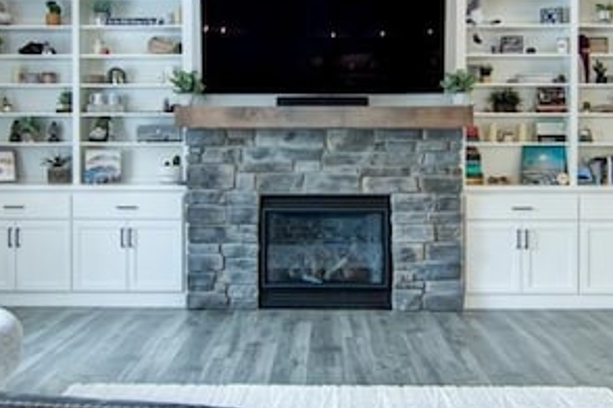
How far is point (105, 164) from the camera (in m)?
5.01
